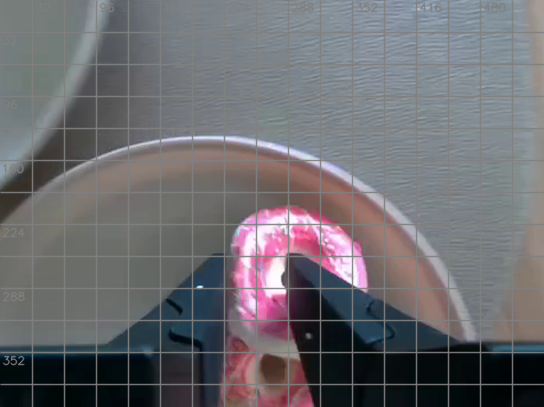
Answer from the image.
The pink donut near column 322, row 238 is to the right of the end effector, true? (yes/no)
yes
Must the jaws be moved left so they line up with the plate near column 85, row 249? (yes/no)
yes
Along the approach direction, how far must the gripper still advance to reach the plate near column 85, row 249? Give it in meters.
0.019 m
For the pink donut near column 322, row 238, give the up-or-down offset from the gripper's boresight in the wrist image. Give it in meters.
0.010 m up
